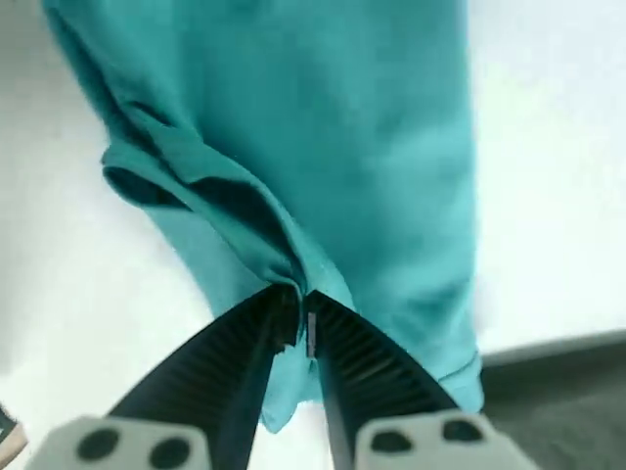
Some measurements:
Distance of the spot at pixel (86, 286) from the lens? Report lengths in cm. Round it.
About 20 cm from the camera.
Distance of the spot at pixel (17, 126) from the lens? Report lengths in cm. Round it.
About 17 cm from the camera.
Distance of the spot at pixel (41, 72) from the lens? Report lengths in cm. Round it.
About 16 cm from the camera.
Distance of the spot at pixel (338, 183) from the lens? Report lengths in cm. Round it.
About 18 cm from the camera.
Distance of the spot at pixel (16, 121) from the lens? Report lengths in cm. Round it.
About 17 cm from the camera.
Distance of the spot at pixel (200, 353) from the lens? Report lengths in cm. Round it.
About 10 cm from the camera.
